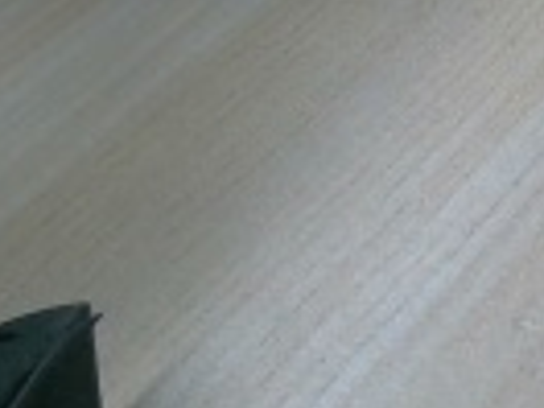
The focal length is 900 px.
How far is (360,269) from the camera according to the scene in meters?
0.122

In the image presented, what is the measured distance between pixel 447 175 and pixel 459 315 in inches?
0.89

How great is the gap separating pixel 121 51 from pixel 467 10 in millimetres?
56

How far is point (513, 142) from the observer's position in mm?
131

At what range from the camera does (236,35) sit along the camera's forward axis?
0.489ft

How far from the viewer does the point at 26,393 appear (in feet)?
0.256

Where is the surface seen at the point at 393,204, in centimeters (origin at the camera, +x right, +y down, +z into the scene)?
(1.8, 0.0, 12.7)

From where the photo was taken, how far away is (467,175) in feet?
0.421

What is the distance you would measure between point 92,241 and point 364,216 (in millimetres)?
39

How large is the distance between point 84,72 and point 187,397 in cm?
5.8

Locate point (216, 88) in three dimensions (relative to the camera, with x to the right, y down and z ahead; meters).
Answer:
(-0.008, -0.018, 0.143)

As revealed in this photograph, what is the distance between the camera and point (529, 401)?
109 mm

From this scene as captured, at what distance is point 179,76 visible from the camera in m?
0.147

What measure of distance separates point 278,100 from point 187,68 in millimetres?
17

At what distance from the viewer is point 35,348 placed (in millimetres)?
84

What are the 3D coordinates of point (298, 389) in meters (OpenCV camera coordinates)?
(0.004, 0.024, 0.114)

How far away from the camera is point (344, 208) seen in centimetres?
12.7
